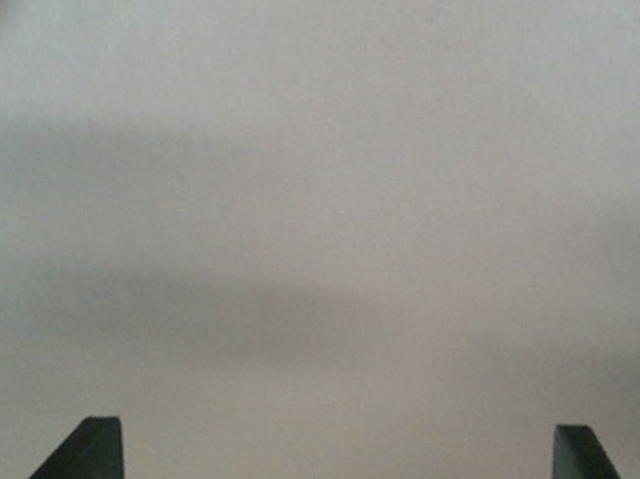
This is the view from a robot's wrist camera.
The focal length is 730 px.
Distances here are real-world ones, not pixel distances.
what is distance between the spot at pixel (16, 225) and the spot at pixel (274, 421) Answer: 15.2 cm
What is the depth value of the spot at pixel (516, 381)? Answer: 33.3 cm
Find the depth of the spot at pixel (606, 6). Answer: 29.3 cm
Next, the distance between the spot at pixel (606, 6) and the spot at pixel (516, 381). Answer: 17.1 cm
